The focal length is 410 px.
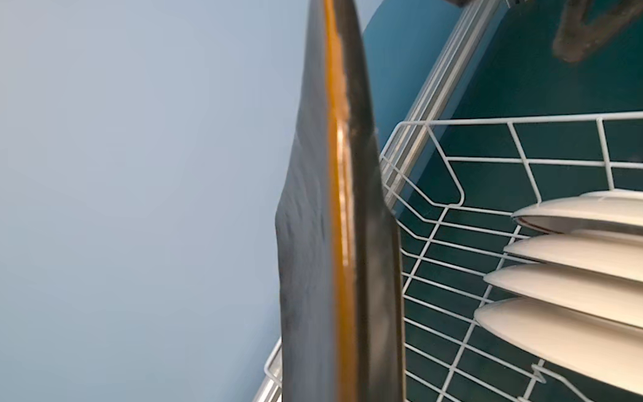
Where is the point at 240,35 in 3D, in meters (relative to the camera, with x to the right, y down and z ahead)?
(-0.081, -0.156, 0.471)

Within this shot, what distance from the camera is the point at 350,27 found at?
7.1 centimetres

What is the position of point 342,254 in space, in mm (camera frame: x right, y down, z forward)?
(3, 8, 63)

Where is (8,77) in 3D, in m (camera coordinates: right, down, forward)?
(-0.239, -0.086, 0.370)

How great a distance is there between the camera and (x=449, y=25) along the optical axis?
0.643 m

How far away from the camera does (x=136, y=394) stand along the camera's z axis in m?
0.433

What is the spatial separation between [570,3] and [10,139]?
1.328ft

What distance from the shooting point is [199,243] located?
0.460 m

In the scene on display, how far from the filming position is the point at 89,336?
0.407 m

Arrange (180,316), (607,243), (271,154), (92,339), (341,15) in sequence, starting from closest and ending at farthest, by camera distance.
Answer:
(341,15) → (607,243) → (92,339) → (180,316) → (271,154)

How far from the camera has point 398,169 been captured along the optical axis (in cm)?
51.7

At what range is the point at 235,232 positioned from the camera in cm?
48.1

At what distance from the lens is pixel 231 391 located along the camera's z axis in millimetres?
491

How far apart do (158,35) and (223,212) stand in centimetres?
16.6

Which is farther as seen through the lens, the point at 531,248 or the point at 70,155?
the point at 70,155

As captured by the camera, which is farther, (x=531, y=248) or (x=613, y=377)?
(x=531, y=248)

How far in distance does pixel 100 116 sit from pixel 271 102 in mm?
167

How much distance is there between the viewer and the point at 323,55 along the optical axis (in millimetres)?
72

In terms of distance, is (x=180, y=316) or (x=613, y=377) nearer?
(x=613, y=377)

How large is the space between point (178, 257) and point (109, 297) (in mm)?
70

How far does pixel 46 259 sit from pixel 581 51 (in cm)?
42.4

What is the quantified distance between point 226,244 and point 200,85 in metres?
0.155

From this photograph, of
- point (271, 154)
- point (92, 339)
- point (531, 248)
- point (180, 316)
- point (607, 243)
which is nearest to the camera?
point (607, 243)
